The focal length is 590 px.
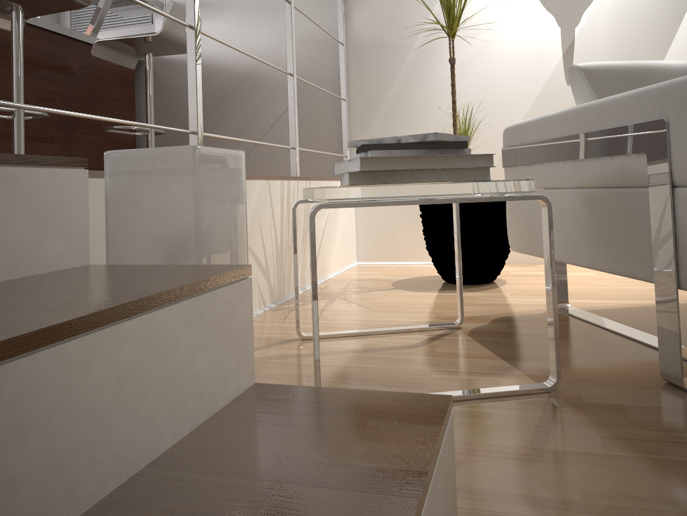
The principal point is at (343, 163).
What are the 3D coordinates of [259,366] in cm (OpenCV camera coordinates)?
(-19, 46, 133)

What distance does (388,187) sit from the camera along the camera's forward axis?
1.07m

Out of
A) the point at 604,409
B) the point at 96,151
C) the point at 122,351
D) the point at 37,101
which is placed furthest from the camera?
the point at 96,151

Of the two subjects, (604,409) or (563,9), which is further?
(563,9)

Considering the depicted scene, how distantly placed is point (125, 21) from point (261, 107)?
1.18 meters

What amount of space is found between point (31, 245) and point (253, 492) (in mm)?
439

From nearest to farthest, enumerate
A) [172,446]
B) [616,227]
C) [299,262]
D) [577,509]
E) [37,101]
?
[172,446] → [577,509] → [616,227] → [299,262] → [37,101]

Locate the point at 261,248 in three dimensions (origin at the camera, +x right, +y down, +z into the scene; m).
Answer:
(-0.27, 0.28, 1.97)

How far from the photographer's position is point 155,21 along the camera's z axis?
3.49 m

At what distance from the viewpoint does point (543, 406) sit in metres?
1.03

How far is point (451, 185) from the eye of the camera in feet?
3.58

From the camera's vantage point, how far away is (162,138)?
3448mm

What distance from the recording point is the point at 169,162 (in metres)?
1.01

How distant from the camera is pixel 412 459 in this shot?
53 cm

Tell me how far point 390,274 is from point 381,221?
0.43 meters

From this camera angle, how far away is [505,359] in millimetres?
1314

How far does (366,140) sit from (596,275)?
1638mm

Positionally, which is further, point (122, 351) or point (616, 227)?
point (616, 227)

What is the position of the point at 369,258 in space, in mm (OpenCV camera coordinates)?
(135, 493, 3069)

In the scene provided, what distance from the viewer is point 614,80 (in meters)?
1.65

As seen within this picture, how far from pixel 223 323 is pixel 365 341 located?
0.90 metres

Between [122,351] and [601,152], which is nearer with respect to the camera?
[122,351]

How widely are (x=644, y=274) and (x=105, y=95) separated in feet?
9.22
